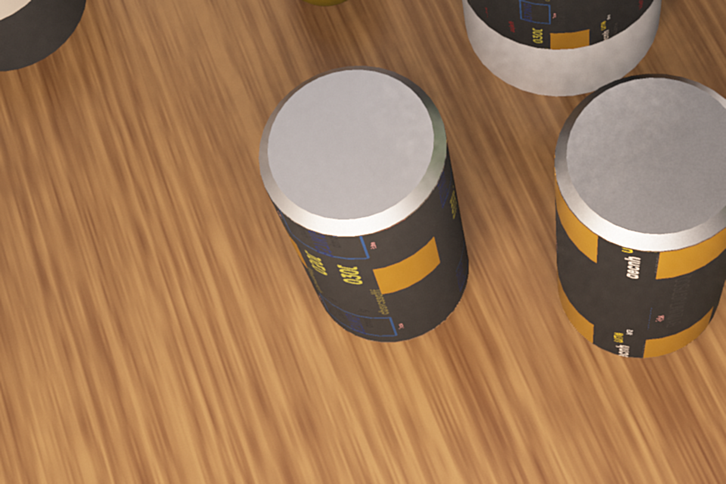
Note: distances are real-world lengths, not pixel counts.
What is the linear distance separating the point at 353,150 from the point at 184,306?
15.3 cm

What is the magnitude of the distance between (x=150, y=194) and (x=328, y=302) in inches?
4.54

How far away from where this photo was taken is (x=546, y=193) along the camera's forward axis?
0.58m

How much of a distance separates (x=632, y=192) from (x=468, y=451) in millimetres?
148

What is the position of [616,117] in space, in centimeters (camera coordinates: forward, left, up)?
(45.6, -8.6, 4.2)

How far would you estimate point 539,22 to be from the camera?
54.6cm

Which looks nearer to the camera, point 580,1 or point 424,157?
point 424,157

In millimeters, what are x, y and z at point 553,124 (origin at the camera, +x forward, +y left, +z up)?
(594, -84, 52)

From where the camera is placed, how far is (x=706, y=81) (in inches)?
23.31

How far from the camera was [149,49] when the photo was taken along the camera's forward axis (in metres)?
0.64

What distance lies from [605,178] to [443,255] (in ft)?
0.27

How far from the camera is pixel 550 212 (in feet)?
1.90

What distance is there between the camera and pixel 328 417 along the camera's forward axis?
55.7 cm

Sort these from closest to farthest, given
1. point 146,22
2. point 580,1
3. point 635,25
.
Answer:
point 580,1
point 635,25
point 146,22

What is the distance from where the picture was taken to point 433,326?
1.830ft

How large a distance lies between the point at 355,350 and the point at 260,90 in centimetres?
13.5

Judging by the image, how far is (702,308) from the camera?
510 millimetres

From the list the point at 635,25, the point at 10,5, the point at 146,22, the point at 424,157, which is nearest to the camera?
the point at 424,157

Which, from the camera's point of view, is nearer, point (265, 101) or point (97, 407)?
point (97, 407)

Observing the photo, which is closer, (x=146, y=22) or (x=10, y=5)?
(x=10, y=5)

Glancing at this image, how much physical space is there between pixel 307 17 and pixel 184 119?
75mm

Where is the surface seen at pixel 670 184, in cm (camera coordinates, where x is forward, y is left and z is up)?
(44.4, -10.1, 1.9)

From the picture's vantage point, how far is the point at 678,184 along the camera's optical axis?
1.455ft
